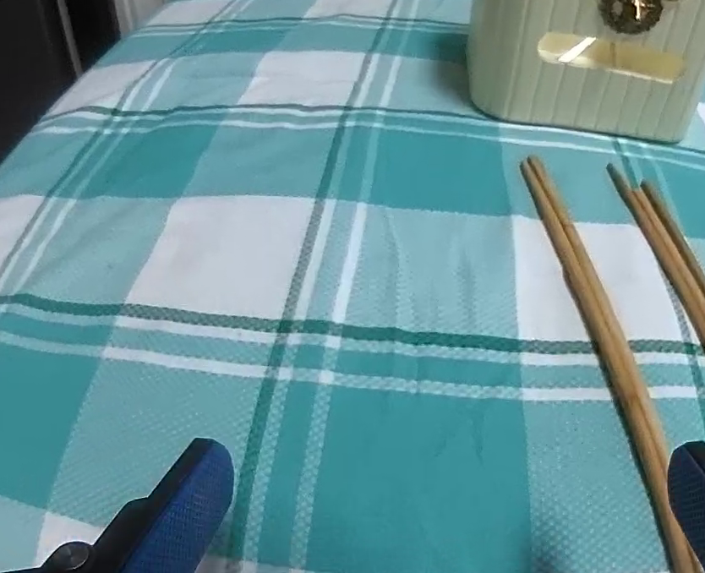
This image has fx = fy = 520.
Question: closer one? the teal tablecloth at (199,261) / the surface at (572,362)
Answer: the surface at (572,362)

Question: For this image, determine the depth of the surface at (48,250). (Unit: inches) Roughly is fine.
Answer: 10 in

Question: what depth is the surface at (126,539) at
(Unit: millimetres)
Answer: 75 mm

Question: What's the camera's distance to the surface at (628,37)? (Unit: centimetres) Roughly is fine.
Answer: 25 cm

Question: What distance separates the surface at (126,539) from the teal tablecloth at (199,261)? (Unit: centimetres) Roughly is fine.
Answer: 18 cm

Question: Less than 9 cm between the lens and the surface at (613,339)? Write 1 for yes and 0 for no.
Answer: 0

